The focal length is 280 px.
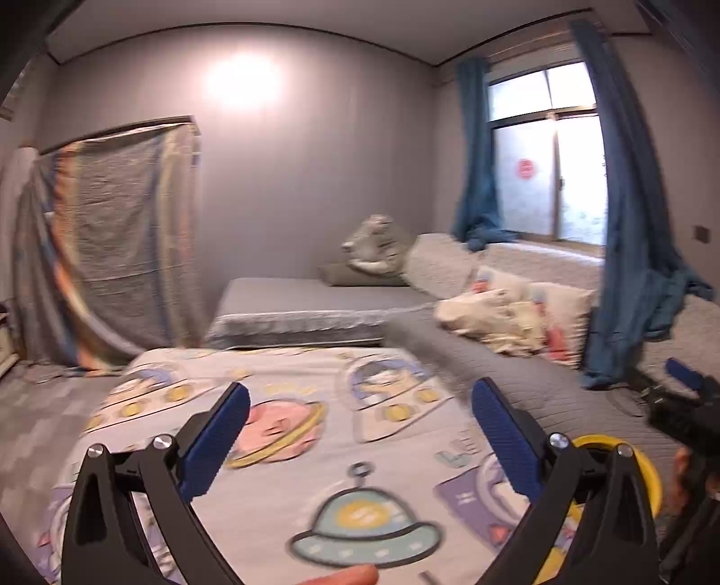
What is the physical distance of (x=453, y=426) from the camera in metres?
0.431

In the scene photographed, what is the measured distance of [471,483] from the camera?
0.986ft

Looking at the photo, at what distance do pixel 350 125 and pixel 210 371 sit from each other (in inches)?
92.97

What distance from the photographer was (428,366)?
119.4 cm

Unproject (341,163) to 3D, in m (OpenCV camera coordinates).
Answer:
(-0.165, -1.241, 2.174)

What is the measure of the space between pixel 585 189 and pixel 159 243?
111.41 inches

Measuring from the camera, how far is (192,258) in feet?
5.142

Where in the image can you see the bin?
[648,473]

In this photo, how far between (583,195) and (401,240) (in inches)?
62.85

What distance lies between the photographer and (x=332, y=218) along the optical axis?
2.286 meters

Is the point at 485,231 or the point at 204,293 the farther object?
the point at 204,293

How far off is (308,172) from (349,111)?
2.361 ft

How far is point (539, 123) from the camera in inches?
58.89

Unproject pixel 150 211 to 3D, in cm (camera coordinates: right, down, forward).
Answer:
(-129.5, -58.0, 126.1)

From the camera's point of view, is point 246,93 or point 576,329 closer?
point 576,329

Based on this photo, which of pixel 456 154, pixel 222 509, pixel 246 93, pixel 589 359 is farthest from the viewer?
pixel 456 154

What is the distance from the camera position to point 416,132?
2349 mm

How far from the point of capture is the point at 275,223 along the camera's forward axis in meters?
2.111
